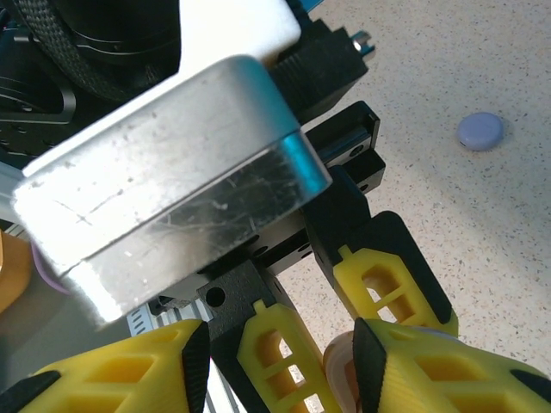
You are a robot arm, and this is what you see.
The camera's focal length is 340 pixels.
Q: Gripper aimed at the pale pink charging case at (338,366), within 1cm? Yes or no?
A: No
